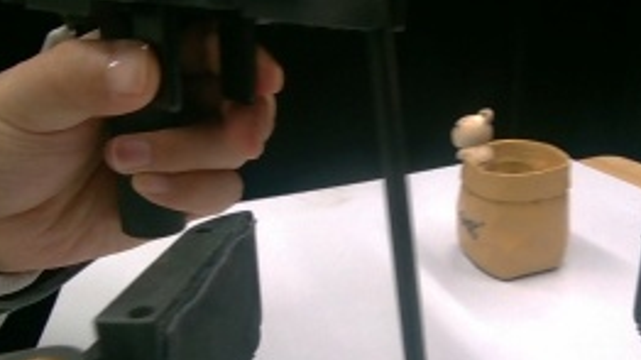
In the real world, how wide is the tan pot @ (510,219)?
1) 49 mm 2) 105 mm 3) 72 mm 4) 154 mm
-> 3)
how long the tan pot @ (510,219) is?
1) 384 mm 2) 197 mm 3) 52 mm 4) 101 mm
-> 4)
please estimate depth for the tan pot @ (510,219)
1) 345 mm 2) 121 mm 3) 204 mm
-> 1)
